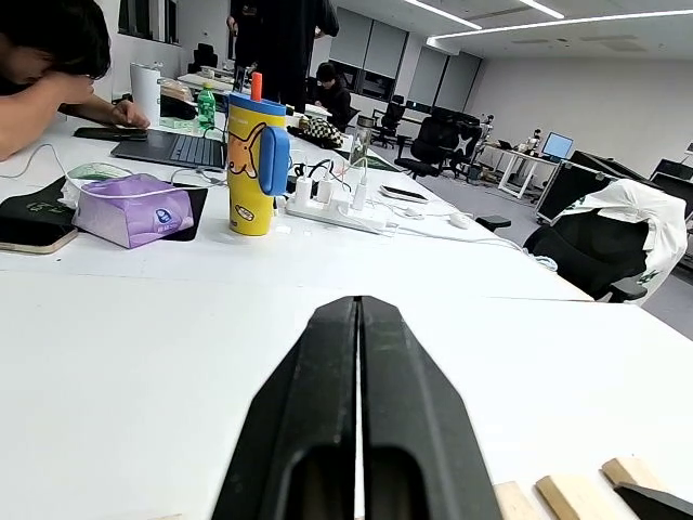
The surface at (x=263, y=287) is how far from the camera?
447 mm

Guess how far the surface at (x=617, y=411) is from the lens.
391 mm

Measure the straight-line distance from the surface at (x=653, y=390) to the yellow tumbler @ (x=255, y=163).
658 mm

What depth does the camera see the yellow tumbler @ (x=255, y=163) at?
512 mm

